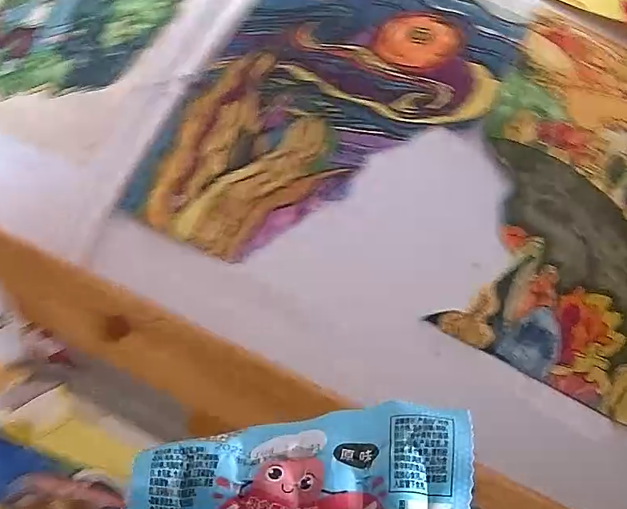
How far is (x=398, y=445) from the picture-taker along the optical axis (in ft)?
0.434

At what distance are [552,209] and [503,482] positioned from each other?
0.250 meters

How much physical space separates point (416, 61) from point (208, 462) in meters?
0.505

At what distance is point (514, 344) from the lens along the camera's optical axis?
487mm

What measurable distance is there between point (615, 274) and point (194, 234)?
14.90 inches

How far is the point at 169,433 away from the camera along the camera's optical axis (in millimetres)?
413

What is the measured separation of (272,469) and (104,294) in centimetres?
34.9

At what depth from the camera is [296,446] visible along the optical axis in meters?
0.136

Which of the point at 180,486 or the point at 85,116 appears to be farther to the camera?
the point at 85,116

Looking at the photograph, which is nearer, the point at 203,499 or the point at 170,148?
the point at 203,499

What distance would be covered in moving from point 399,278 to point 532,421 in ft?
0.547

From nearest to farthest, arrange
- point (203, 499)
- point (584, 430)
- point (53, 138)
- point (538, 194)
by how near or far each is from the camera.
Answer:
1. point (203, 499)
2. point (584, 430)
3. point (538, 194)
4. point (53, 138)

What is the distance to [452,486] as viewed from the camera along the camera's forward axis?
0.125 metres

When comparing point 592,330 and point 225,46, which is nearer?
point 592,330

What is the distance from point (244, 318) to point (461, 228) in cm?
20.3

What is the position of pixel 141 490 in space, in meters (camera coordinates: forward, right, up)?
(0.131, -0.042, -0.055)

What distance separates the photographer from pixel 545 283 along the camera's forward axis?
1.638 ft

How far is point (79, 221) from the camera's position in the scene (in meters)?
0.536

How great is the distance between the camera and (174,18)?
1.932 ft

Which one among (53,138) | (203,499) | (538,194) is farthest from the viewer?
(53,138)

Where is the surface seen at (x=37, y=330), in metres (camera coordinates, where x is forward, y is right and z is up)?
(0.435, -0.217, -0.053)

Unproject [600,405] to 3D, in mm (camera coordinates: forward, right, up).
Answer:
(469, 252, -121)

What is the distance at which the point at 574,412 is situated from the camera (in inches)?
18.46
